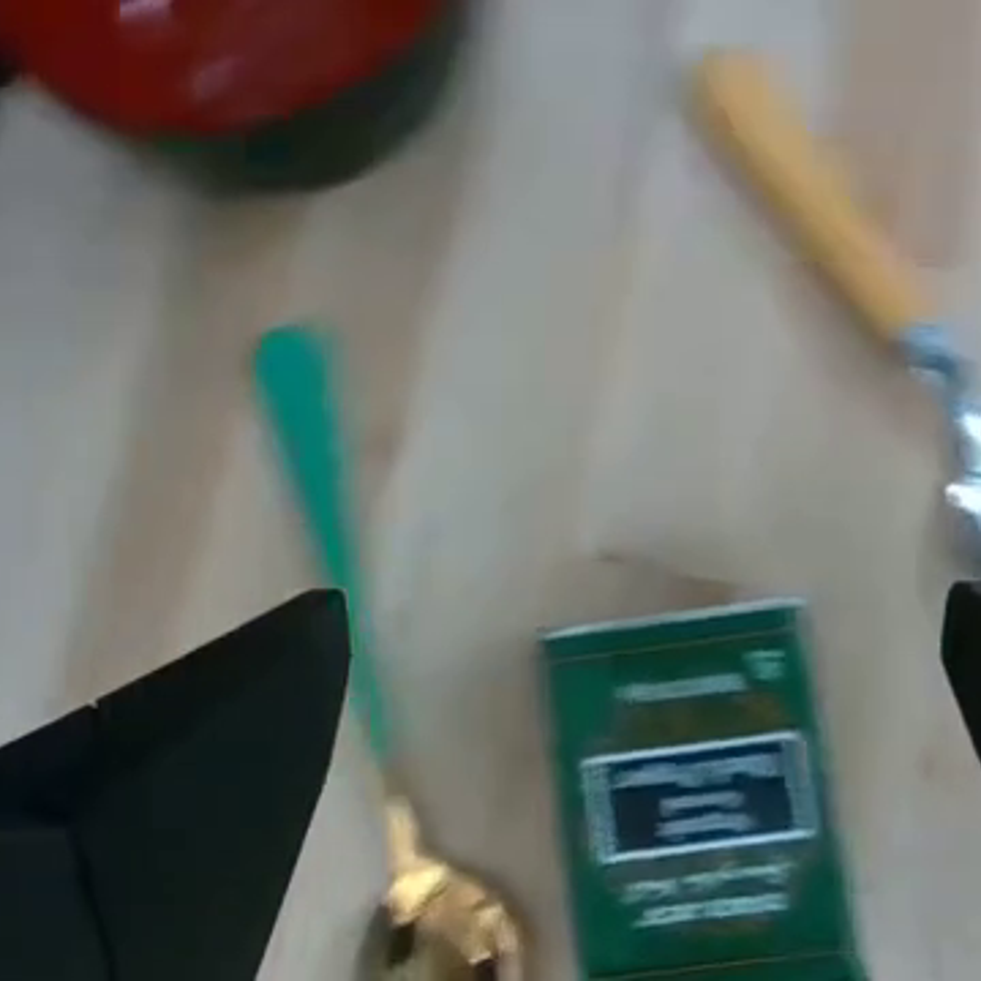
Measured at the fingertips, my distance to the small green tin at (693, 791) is 84 millimeters.
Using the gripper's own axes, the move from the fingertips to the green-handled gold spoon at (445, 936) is 40 millimeters to the left, 103 millimeters down and 49 millimeters forward.
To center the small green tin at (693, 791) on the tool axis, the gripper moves 12 millimeters to the right and 66 millimeters down.
